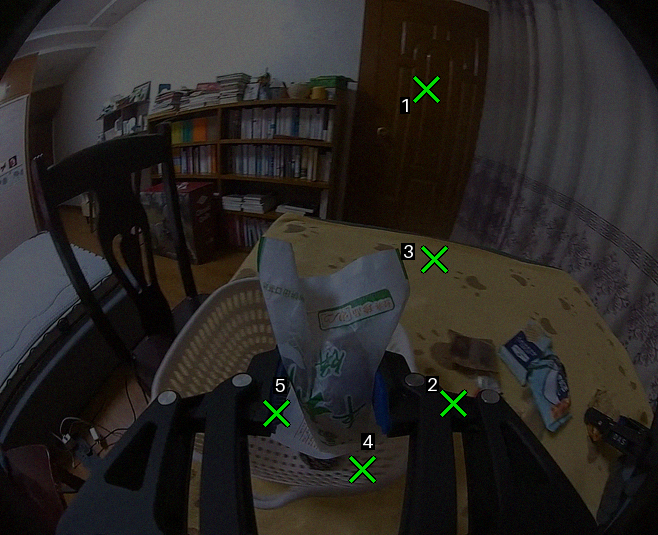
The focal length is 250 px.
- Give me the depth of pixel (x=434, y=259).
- 44.3 cm.
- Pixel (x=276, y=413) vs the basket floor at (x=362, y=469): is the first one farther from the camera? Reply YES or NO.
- NO.
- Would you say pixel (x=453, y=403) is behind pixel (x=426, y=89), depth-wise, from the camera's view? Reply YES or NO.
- NO.
